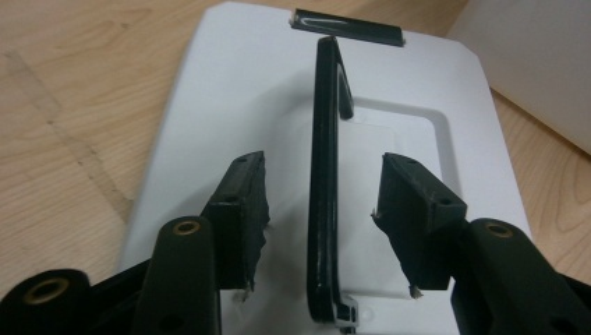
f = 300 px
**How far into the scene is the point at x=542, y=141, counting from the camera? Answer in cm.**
~20.0 centimetres

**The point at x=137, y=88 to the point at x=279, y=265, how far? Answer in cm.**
~13.2 centimetres

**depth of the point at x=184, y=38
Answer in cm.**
~19.6 centimetres

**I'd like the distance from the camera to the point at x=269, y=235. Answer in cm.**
~12.3 centimetres

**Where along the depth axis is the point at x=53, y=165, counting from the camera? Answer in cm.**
~14.8 centimetres

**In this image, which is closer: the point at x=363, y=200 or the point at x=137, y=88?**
the point at x=363, y=200

